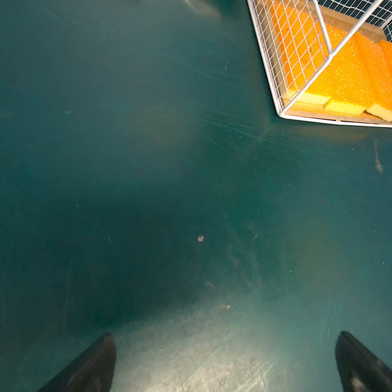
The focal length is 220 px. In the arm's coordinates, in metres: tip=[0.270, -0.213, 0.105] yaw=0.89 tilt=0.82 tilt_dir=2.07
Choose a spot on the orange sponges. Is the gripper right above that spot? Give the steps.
Orange sponges: at (357, 78)
Spot straight below the gripper: (179, 313)
Offset right in the image: about 0.214 m
Offset up in the image: about 0.262 m
Image right, in the arm's axes = (cos(yaw), sin(yaw)) = (cos(0.89), sin(0.89)) = (0.629, 0.777)
Image up, in the arm's axes = (-sin(yaw), cos(yaw)) = (-0.777, 0.629)
Move = offset right * image right + offset up * image up = 0.214 * (0.629, 0.777) + 0.262 * (-0.777, 0.629) = (-0.069, 0.331) m
New position = tip + move = (0.270, -0.213) + (-0.069, 0.331) = (0.201, 0.118) m
Length of the move = sqrt((-0.069)^2 + 0.331^2) = 0.338 m
Lined up (within 0.02 m)? 0.338 >= 0.02, so no
